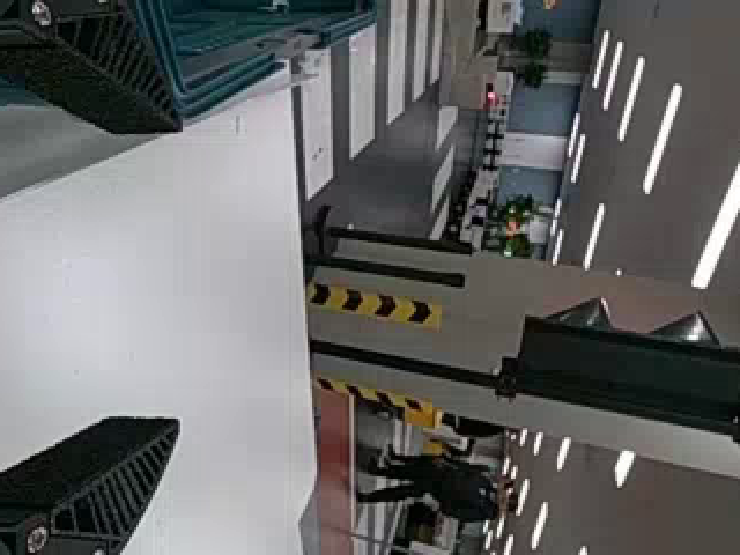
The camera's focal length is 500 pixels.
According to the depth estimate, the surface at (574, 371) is 1.78 meters from the camera.
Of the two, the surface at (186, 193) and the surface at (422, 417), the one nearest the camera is the surface at (186, 193).
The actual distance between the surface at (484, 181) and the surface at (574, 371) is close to 10.72 meters.
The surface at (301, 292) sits 0.79 meters from the camera.
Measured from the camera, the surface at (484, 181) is 11.98 meters away.
